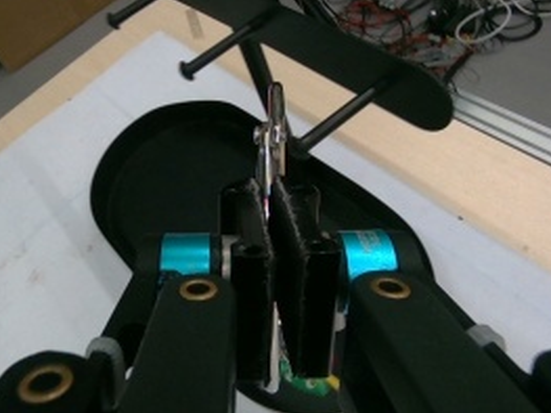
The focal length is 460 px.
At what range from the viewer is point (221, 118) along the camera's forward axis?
40.8cm

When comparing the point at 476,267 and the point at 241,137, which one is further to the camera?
the point at 241,137

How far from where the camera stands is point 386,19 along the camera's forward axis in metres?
1.438

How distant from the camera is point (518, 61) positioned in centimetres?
125.6

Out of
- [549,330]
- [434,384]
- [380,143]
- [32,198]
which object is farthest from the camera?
[32,198]

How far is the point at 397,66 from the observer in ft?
0.495

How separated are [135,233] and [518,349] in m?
0.280

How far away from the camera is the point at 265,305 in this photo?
83 mm

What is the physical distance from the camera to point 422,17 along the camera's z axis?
141.7 cm

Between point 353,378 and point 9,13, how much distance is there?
190.8 cm

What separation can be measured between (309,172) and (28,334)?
0.259 m

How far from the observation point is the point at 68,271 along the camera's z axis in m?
0.371

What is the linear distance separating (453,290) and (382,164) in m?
0.122

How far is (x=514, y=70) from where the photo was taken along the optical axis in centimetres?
124.6

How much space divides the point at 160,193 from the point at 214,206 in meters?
0.055

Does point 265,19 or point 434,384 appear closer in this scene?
point 434,384

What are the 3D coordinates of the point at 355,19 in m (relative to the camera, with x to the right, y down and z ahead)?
(0.248, -0.593, 1.476)

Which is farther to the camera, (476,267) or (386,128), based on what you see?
(386,128)

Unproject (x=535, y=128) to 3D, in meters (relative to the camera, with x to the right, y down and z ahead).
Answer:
(0.597, -0.181, 1.134)

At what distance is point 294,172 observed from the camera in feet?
1.182

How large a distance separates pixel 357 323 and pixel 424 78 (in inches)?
3.93

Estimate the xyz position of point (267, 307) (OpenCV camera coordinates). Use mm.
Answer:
(-2, 18, 83)

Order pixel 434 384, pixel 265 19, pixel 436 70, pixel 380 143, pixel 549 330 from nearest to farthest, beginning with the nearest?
1. pixel 434 384
2. pixel 265 19
3. pixel 549 330
4. pixel 380 143
5. pixel 436 70
